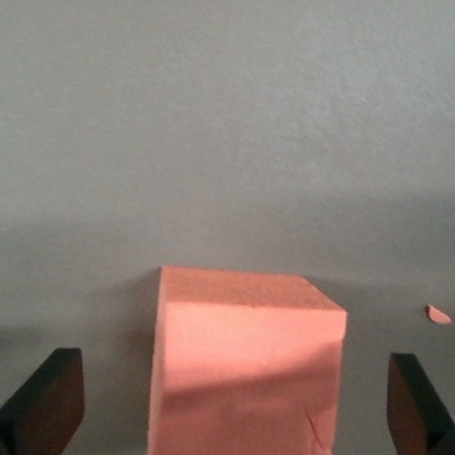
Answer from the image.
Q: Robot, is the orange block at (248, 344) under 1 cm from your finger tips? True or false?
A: false
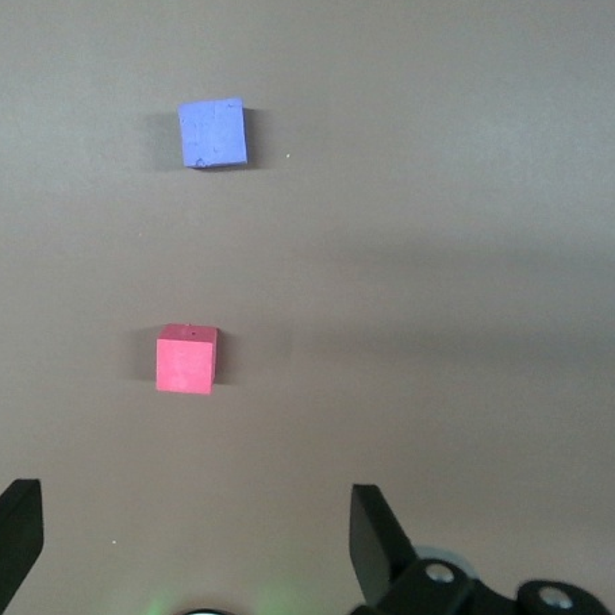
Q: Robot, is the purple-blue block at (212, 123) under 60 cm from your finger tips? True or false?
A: true
